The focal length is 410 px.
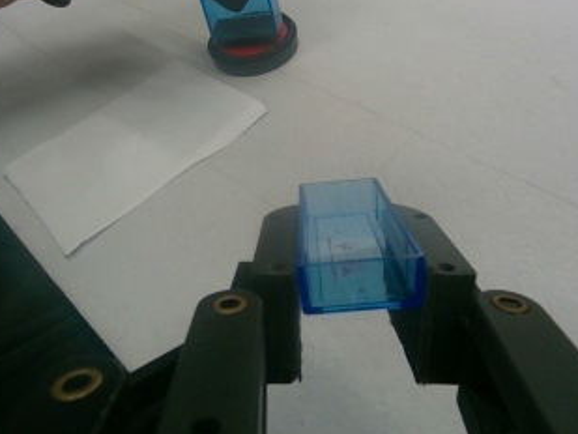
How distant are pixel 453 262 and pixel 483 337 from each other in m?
0.02

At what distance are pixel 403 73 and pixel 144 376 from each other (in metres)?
0.26

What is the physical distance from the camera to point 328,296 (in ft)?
0.26

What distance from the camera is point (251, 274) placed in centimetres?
7.8

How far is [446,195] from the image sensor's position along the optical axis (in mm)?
213

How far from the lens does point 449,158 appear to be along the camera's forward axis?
8.90 inches

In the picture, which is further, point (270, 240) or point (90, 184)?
point (90, 184)

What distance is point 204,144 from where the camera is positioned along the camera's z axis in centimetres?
26.6

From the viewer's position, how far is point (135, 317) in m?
0.21

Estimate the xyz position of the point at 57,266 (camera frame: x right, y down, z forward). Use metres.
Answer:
(-0.129, 0.028, 0.233)

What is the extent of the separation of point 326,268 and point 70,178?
0.803 feet

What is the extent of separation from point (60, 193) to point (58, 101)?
100mm

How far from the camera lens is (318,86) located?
0.918ft

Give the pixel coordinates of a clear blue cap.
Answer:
[356, 245]

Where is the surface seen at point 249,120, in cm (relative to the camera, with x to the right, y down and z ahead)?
(-2.6, -6.4, 27.3)

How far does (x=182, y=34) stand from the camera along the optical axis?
1.144 ft

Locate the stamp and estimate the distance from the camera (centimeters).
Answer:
[240, 14], 27.8 centimeters

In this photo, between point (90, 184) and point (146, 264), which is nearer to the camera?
point (146, 264)

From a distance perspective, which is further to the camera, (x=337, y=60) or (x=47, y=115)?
(x=47, y=115)
